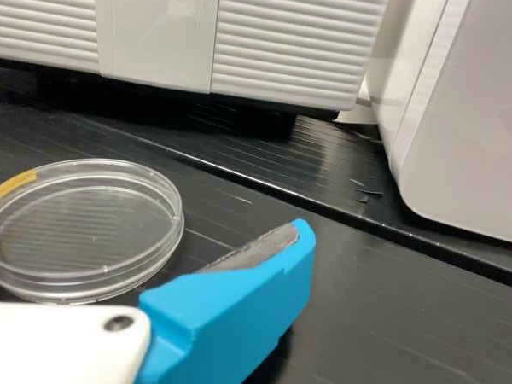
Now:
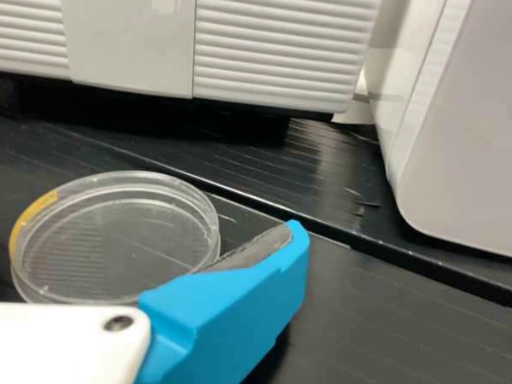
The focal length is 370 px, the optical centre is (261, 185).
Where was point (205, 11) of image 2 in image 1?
[226, 13]
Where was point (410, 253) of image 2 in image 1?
[408, 235]
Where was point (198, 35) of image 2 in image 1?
[218, 35]
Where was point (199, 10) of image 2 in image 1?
[220, 12]
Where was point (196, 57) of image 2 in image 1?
[216, 55]
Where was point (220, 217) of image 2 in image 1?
[236, 199]
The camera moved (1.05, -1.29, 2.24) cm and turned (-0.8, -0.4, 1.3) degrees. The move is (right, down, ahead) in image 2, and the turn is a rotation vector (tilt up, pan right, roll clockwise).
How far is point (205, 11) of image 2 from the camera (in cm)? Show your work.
Same point in image 1: (226, 13)
Lens distortion: small
Without the rotation = (226, 13) rotated by (0.8, 0.4, -1.3) degrees = (224, 8)
Shift in x = 224 - 205 = 19 px
Pixels from centre = 224 - 261 = -37 px
Depth = (focal length * move right - pixels from centre * move ahead) / shift = (370 * 1.05 - (-37) * 2.24) / 19 = (388.5 - (-82.88)) / 19 = 471.38 / 19 = 24.8 cm
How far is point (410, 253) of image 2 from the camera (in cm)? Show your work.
Same point in image 1: (408, 235)
Lens distortion: small
Without the rotation = (408, 235) rotated by (0.8, 0.4, -1.3) degrees = (412, 227)
Shift in y = 227 - 253 = -26 px
Pixels from centre = 227 - 185 = 42 px
Depth = (focal length * move down - pixels from centre * move ahead) / shift = (370 * (-1.29) - 42 * 2.24) / (-26) = (-477.3 - 94.08) / (-26) = -571.38 / (-26) = 22.0 cm
